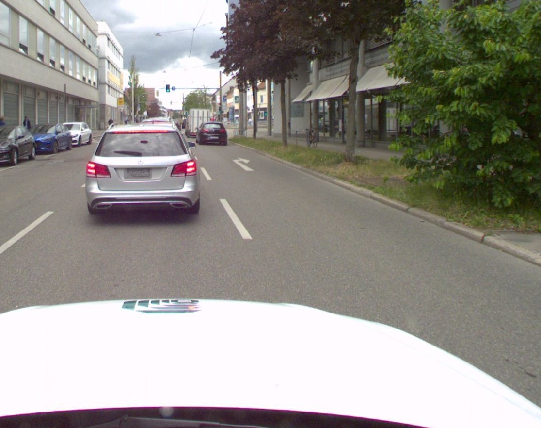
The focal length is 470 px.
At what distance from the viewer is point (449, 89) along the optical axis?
7.88m

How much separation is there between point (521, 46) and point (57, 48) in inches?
1374

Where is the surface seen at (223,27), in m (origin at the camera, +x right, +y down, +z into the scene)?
(-3.20, -12.62, 31.23)

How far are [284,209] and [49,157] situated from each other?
14014 mm

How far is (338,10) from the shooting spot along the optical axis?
13692 mm

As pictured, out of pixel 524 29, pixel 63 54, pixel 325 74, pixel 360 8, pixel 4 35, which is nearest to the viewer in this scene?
pixel 524 29

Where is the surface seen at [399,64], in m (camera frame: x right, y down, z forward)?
(2.11, -2.53, 8.44)

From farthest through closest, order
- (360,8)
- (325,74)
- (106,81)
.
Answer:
(106,81)
(325,74)
(360,8)

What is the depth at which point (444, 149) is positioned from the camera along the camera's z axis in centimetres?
828

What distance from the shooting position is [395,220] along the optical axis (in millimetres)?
8287

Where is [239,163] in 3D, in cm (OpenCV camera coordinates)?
(-116, -173, 1687)

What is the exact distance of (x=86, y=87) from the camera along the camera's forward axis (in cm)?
4478

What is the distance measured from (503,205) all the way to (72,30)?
4038 cm

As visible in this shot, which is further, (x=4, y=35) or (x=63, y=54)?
(x=63, y=54)

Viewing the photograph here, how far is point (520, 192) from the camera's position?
918 centimetres

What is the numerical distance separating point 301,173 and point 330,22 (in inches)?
193

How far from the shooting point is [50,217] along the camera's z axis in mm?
7193

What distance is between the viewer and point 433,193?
914 cm

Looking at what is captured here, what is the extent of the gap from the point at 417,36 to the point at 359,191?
3771 millimetres

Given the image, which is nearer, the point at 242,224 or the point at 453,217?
the point at 242,224

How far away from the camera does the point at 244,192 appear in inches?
403

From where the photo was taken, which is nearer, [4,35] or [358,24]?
[358,24]

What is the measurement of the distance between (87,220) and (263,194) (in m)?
4.18
